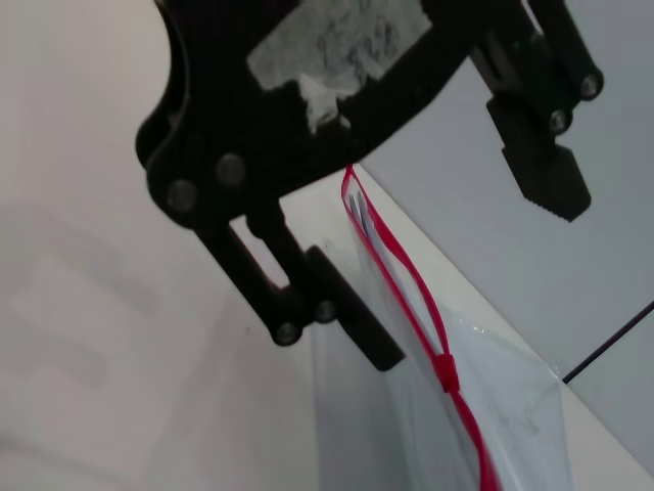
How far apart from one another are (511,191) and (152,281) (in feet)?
0.834

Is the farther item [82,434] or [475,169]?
[475,169]

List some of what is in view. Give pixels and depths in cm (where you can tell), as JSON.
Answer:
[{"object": "zipper", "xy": [407, 296]}, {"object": "bag", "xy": [410, 440], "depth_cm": 34.2}, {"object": "small slider", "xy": [444, 371]}]

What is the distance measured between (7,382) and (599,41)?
36.7 cm

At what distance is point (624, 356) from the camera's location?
1.356 ft

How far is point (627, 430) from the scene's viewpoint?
422 mm

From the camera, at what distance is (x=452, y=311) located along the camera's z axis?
44.4 centimetres

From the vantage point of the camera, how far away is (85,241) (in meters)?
0.333

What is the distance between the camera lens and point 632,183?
38.6 centimetres

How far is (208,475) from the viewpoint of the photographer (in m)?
0.275

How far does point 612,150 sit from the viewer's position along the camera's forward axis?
0.388 m

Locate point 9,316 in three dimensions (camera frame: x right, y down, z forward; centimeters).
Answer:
(-14.7, 3.2, 28.4)

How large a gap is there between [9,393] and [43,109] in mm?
201

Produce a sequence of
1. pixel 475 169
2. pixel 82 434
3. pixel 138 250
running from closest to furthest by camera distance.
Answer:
pixel 82 434 < pixel 138 250 < pixel 475 169

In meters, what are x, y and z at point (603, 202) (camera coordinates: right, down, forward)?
(0.173, -0.029, 0.400)

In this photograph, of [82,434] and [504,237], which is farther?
[504,237]

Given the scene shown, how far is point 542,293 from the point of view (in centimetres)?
44.3

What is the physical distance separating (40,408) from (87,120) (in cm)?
20.8
